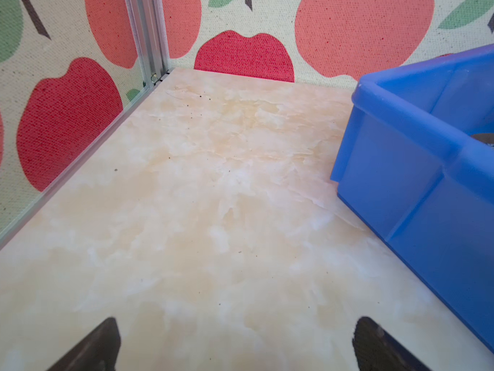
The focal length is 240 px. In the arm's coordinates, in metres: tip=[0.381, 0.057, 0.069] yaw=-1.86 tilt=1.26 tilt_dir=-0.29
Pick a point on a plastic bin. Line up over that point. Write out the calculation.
Plastic bin: pixel (484, 226)
Going straight down, the gripper lands at: (235, 368)
Offset right in the picture ≈ 0.124 m
Offset up in the picture ≈ 0.041 m
Picture right, in the arm's axes = (cos(yaw), sin(yaw)) = (cos(-1.86), sin(-1.86)) = (-0.285, -0.958)
Picture up, in the arm's axes = (-sin(yaw), cos(yaw)) = (0.958, -0.285)
Move = offset right × picture right + offset up × picture up = 0.124 × (-0.285, -0.958) + 0.041 × (0.958, -0.285) = (0.004, -0.130) m
Goal = tip + move = (0.381, 0.057) + (0.004, -0.130) = (0.385, -0.073) m
Length of the move = √(0.004² + (-0.130)²) = 0.130 m
Already lined up (within 0.02 m)? 0.130 ≥ 0.02, so no
